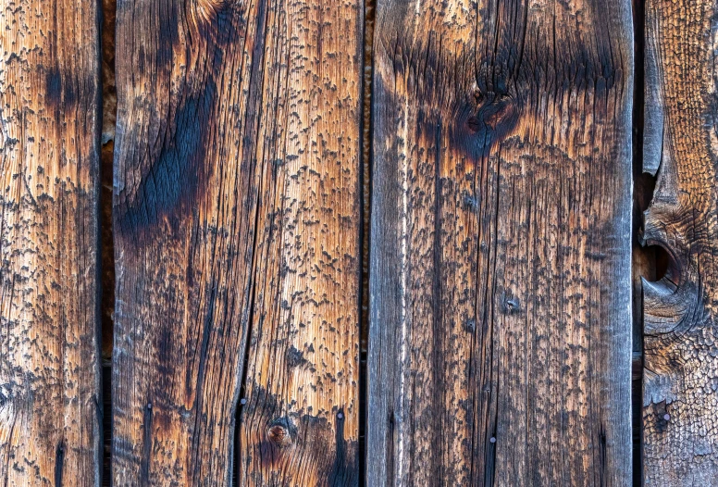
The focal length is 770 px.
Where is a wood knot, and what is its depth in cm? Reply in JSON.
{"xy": [488, 118], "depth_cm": 60.2}
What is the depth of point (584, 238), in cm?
60.1
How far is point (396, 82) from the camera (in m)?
0.605
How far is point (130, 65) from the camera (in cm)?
60.7
